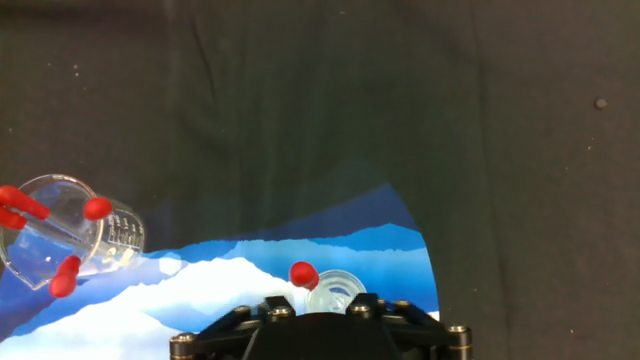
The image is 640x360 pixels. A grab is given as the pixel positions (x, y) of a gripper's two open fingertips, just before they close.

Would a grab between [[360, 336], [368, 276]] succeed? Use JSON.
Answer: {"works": false, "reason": "misses"}

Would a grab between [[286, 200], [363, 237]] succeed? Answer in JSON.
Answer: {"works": false, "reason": "misses"}

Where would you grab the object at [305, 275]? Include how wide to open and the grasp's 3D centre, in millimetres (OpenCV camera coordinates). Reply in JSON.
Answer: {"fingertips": [[295, 303], [309, 246]], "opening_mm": 36, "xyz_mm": [-14, 56, 288]}

